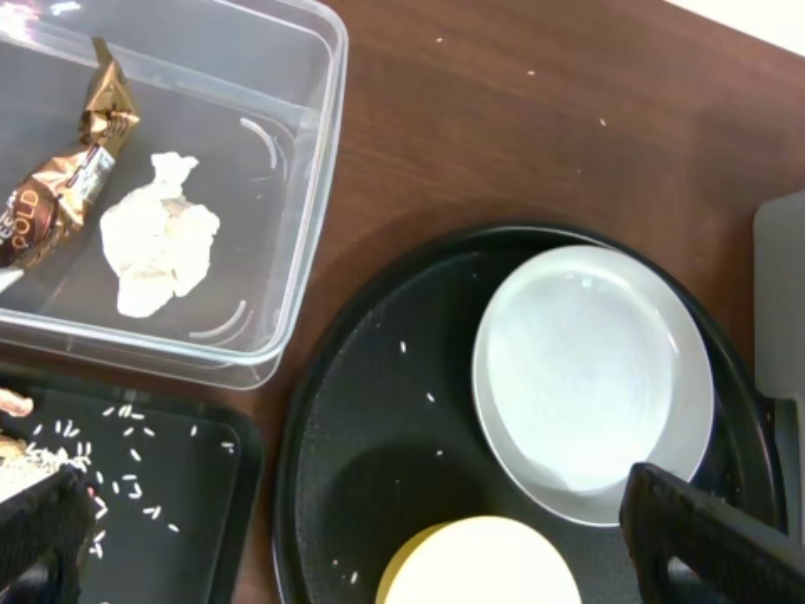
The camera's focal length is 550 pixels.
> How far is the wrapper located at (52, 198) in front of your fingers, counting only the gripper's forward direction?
Around 21.8 cm forward.
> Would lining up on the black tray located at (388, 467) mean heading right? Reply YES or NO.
YES
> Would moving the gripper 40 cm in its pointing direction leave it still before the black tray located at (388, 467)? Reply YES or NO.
NO
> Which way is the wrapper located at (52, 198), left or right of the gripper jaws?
The answer is left.
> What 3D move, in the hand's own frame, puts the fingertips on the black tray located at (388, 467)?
You'd move 1.7 cm right, 16.9 cm down and 18.9 cm forward.
